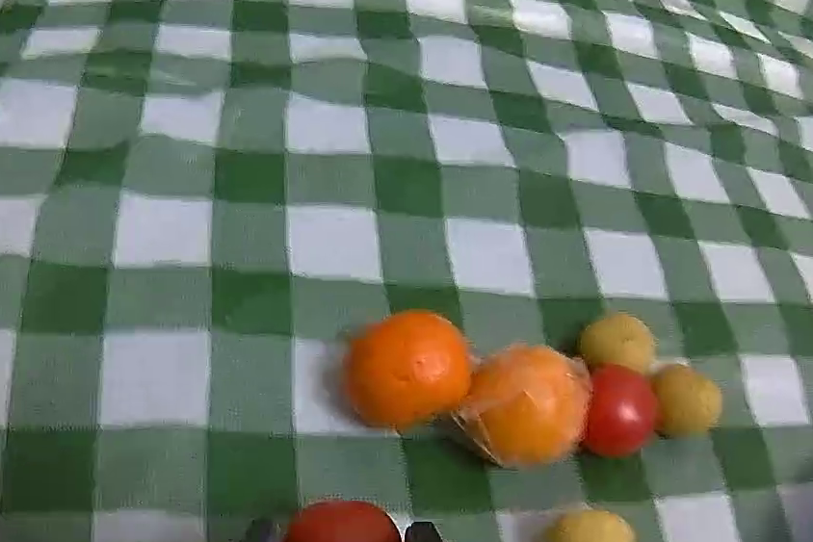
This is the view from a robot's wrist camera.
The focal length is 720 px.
The small orange fruit at (411, 363) is roughly 4 cm across.
The small orange fruit at (411, 363) appears at a camera distance of 20 cm.
The green checked cloth is at a depth of 31 cm.
